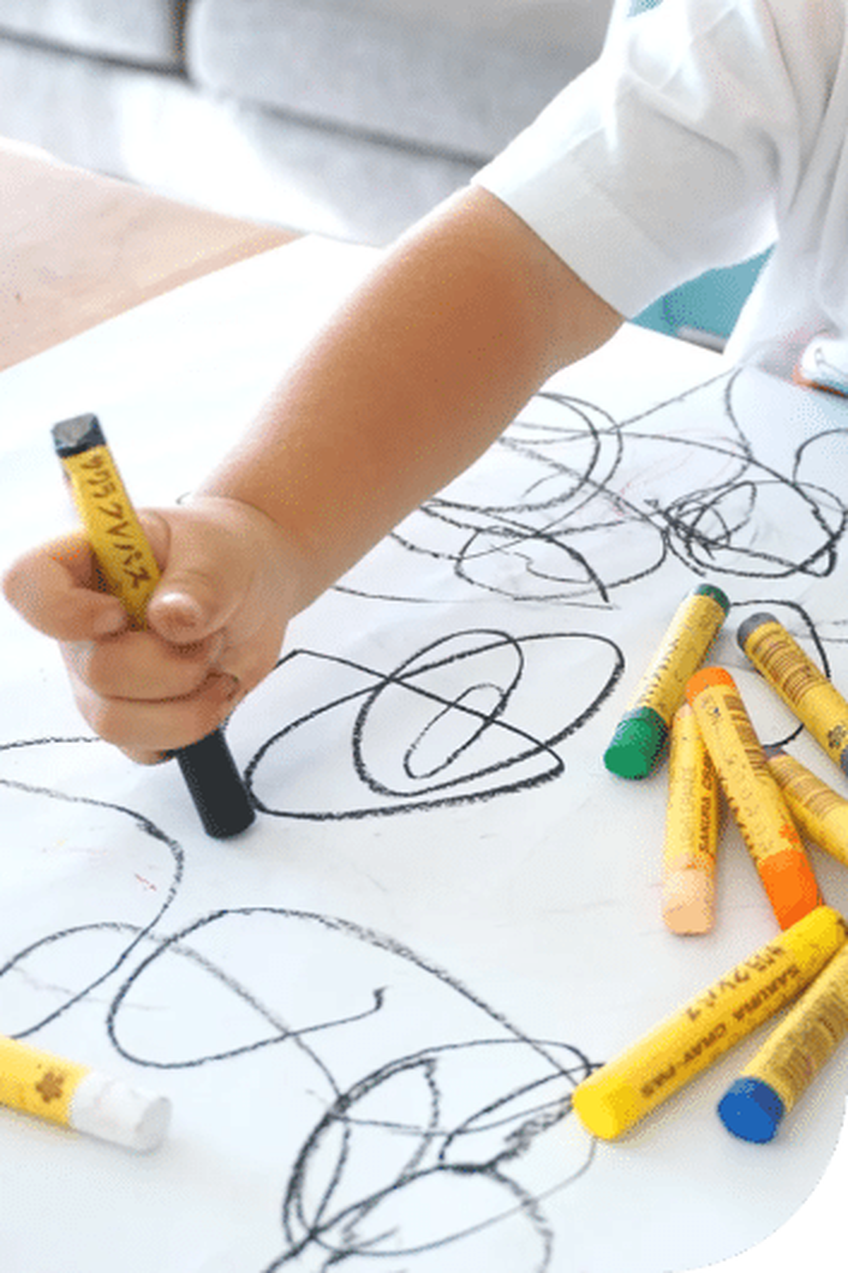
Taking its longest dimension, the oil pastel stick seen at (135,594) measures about 0.072 metres.
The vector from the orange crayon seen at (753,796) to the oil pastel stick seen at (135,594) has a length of 0.110 metres.
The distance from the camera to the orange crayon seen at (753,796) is 0.358 metres.
